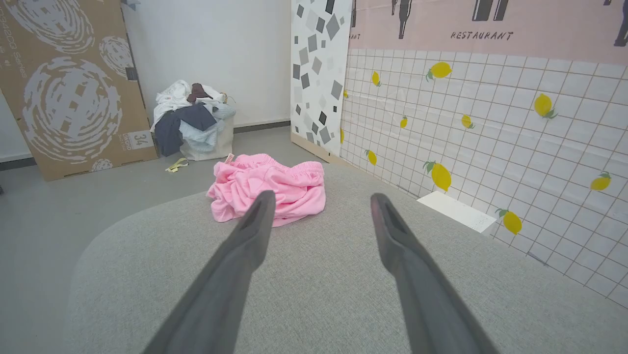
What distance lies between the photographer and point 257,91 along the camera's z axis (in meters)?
1.88

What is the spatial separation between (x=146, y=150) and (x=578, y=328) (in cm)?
177.1

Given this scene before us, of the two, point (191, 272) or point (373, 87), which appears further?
point (373, 87)

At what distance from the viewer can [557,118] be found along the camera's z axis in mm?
590

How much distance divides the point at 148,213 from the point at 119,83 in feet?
4.04

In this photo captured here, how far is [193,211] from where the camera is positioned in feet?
1.29

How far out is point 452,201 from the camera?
33.73 inches

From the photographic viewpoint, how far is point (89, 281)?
0.891 ft

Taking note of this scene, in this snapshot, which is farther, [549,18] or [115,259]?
[549,18]

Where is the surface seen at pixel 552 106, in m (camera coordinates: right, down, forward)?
(0.610, -0.175, 0.595)

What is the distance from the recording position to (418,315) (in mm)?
64

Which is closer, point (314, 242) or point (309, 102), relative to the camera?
point (314, 242)

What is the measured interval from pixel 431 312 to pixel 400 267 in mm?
18

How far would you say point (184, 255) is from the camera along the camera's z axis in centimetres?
30.4

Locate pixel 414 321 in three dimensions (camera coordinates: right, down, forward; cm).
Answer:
(2.8, 4.0, 6.6)

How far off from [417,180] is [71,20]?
168.7 centimetres

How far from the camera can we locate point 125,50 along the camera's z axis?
3.856 feet

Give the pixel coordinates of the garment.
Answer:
(266, 185)
